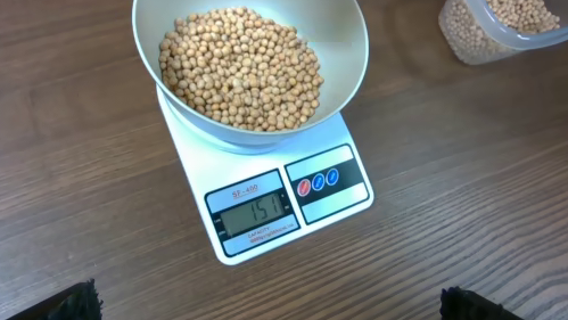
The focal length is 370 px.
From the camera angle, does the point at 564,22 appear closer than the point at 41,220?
No

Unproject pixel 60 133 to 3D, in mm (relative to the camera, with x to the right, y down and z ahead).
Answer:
(-188, -22, 308)

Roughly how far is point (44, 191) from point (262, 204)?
0.574 ft

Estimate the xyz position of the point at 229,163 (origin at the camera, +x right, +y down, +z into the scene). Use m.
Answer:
(-0.046, 0.003, 0.310)

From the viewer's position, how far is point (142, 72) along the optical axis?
0.34m

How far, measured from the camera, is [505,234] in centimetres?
37.7

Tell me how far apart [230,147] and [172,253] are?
9.9 centimetres

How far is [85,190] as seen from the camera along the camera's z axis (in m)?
0.30

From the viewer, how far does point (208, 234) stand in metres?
0.30

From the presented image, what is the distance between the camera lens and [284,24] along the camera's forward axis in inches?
13.41

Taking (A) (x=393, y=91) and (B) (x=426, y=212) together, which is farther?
(A) (x=393, y=91)

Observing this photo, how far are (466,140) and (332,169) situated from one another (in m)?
0.17

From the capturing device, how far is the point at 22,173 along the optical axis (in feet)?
0.96

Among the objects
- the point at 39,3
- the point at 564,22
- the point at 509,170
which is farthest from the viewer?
the point at 564,22

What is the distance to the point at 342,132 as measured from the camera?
0.34m

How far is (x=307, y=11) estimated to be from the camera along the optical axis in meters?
0.33

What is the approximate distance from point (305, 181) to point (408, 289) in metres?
0.14

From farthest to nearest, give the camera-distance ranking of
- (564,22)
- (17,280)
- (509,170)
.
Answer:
(564,22) > (509,170) > (17,280)

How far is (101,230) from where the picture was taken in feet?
0.96

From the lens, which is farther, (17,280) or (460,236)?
(460,236)

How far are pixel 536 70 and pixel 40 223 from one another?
0.56 meters

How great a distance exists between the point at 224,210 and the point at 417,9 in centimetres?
33.4

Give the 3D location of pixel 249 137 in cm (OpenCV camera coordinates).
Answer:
(-2.3, -1.5, 24.7)
